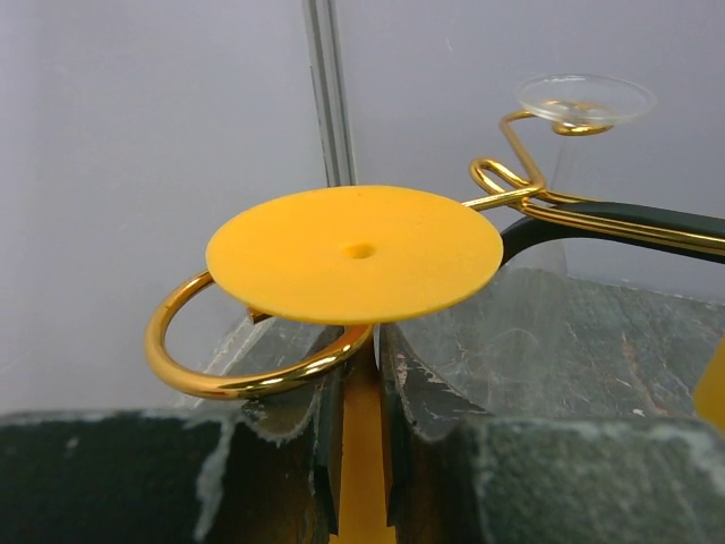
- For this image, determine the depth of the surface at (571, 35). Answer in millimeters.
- 450 mm
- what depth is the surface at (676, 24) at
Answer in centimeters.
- 41.2 cm
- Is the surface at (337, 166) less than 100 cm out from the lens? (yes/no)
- Yes
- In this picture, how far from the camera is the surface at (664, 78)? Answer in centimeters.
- 43.9 cm
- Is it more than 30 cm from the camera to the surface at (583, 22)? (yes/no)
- Yes
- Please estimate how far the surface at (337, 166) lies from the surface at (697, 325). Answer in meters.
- 0.478 m
